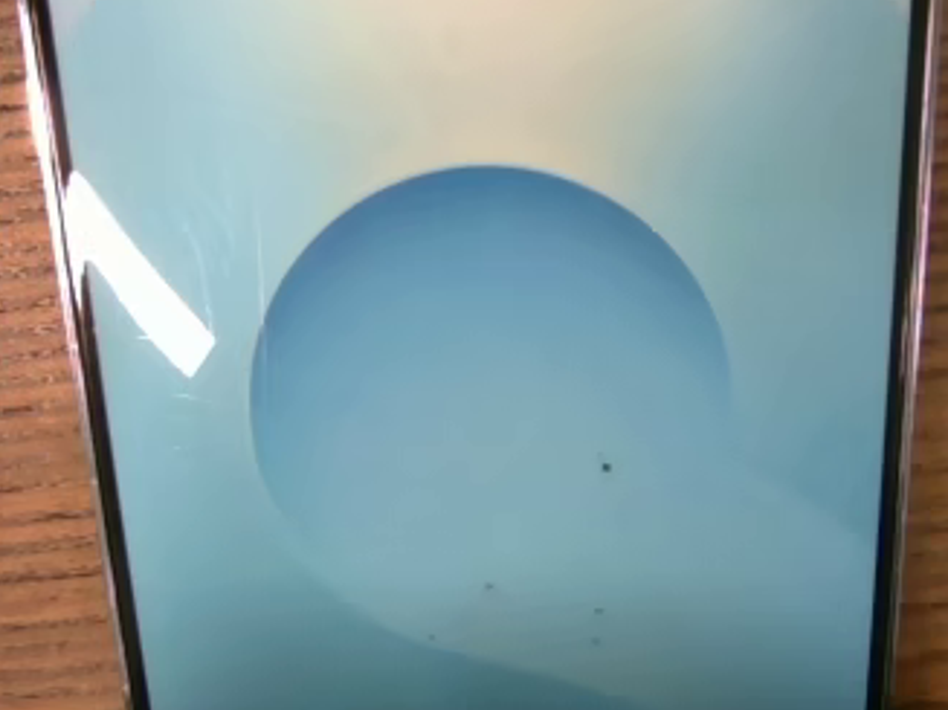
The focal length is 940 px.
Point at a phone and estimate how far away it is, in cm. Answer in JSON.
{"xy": [491, 198], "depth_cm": 7.7}
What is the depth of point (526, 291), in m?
0.078
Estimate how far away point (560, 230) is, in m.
0.077
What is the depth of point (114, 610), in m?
0.093
